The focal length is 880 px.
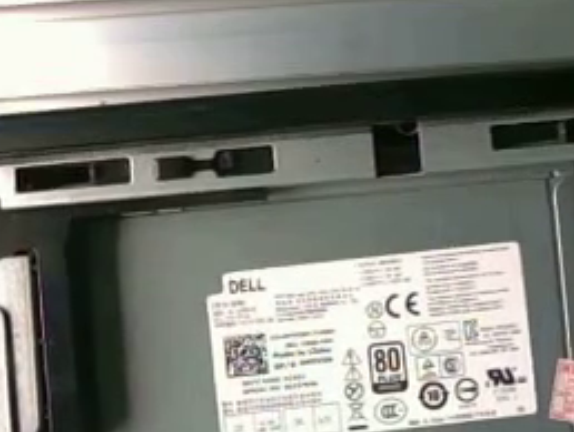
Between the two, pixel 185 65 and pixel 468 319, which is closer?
pixel 468 319

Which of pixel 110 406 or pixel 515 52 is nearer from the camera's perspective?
pixel 110 406

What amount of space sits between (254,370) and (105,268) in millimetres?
44

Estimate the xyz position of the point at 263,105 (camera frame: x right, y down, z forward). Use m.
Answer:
(-0.005, -0.026, 0.210)

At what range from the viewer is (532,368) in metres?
0.21

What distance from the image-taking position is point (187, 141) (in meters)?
0.21

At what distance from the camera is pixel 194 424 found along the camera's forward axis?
21.9 centimetres

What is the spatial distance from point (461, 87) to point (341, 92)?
0.03 meters

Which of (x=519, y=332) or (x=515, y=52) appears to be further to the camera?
(x=515, y=52)

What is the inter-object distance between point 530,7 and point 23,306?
9.85 inches

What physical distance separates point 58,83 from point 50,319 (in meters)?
0.20

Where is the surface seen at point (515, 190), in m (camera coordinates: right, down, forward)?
(0.056, -0.006, 0.211)

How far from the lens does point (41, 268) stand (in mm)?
214

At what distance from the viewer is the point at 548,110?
0.20m

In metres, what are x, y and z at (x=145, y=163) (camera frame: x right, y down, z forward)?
(-0.032, -0.012, 0.213)

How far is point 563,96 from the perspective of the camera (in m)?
0.20

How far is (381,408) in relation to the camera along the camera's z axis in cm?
21.4

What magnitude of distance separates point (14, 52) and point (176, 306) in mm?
216

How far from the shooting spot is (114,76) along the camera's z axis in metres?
0.39

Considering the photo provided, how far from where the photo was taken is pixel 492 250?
0.21 meters

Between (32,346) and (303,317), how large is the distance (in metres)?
0.06
